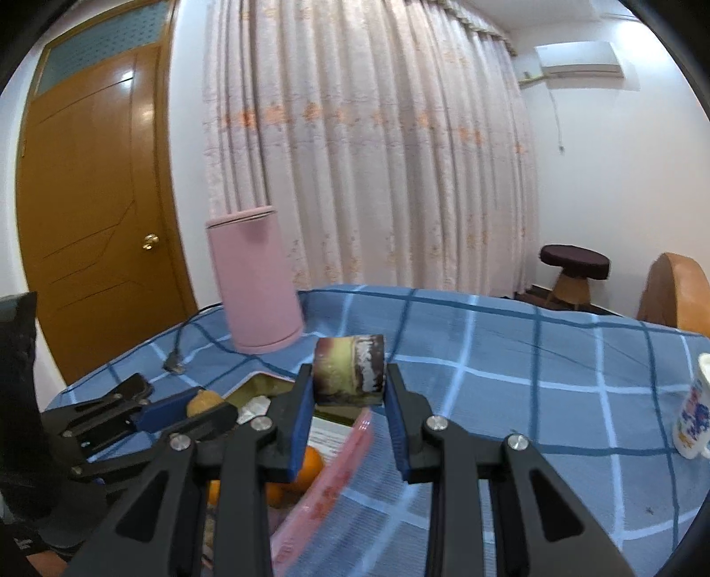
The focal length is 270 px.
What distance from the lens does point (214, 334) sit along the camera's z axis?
48.3cm

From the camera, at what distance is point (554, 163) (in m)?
1.602

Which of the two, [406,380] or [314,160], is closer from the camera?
[406,380]

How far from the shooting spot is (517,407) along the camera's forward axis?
0.808 feet

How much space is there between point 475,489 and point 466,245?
1.722 meters

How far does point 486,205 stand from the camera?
1.607 metres

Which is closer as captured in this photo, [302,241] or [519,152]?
[302,241]

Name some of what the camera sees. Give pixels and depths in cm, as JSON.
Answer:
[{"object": "tan fruit", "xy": [204, 402], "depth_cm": 14.3}, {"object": "orange fruits", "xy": [311, 466], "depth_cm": 19.0}]

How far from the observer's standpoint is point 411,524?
156 mm

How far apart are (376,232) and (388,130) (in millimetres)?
526

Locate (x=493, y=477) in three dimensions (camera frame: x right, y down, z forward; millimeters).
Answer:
(45, 53, 62)

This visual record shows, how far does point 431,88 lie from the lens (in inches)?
43.68

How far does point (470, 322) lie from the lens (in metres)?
0.364

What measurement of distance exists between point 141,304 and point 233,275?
2.711ft

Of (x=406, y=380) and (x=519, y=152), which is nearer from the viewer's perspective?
(x=406, y=380)

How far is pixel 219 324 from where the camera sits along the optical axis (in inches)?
20.24

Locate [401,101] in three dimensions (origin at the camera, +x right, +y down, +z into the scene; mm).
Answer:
(282, -1045, 1099)

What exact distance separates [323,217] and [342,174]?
0.224m
